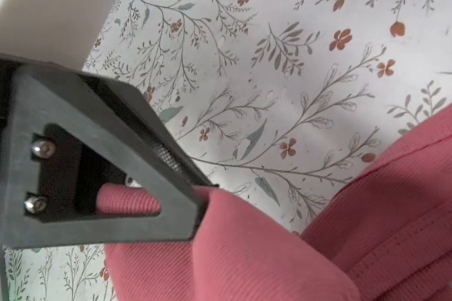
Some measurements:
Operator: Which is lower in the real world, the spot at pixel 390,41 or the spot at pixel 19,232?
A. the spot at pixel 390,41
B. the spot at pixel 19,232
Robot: A
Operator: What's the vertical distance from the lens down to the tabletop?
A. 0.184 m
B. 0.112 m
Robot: A
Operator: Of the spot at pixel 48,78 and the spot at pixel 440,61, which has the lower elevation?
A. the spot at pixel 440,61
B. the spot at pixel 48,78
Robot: A
